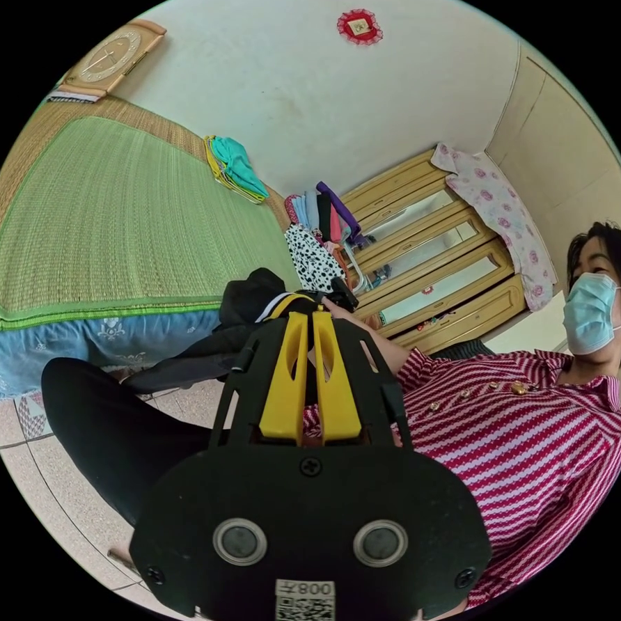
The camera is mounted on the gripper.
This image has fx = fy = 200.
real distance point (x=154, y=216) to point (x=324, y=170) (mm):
1715
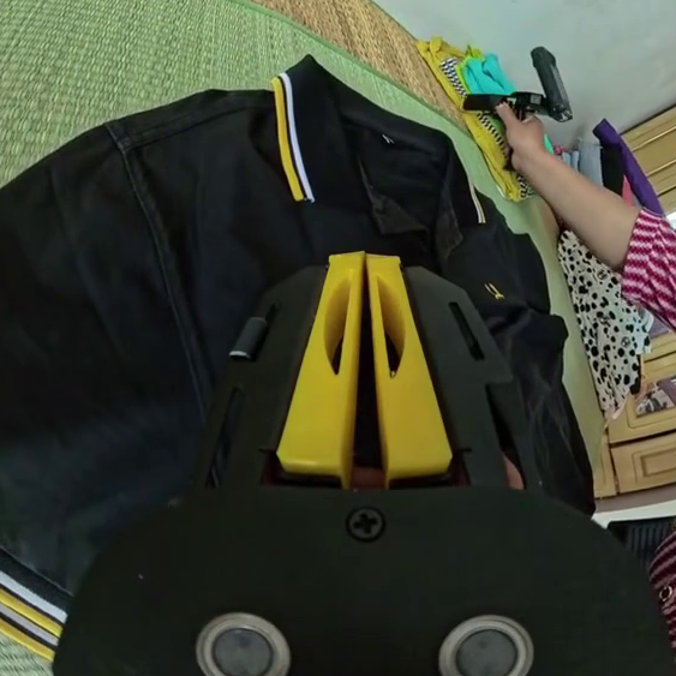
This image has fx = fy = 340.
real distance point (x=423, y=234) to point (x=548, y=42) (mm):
1033
